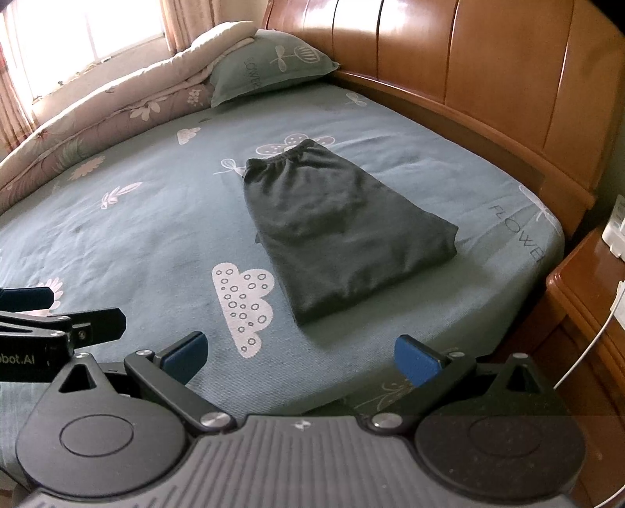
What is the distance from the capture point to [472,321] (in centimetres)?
26.4

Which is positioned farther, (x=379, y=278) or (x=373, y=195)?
(x=373, y=195)

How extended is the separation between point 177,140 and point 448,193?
669 mm

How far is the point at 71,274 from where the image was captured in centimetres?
38.2

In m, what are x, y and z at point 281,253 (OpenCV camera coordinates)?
(-0.027, -0.016, 0.323)

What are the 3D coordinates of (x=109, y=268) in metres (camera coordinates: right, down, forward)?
(-0.301, 0.000, 0.377)

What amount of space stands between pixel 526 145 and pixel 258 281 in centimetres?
47.6

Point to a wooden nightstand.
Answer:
(586, 297)

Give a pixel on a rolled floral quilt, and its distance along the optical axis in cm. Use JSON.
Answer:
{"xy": [98, 106], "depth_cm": 71.1}

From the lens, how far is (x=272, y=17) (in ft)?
3.72

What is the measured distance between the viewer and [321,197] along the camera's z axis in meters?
0.37

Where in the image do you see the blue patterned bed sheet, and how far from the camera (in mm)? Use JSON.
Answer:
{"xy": [149, 235], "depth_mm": 414}

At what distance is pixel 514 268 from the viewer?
286 mm

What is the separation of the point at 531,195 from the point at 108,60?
2.76m

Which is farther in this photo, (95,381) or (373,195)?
(373,195)

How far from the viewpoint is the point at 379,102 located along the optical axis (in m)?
0.69

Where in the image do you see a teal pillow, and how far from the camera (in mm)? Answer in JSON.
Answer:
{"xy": [270, 59], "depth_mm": 759}

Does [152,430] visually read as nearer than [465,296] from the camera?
Yes

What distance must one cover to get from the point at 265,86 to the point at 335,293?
2.646 feet

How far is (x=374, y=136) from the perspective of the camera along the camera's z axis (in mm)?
544

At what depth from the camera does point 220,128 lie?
26.73 inches

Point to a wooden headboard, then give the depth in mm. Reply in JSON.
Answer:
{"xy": [488, 70], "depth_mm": 353}

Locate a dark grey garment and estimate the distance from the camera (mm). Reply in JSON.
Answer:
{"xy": [336, 231], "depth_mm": 332}
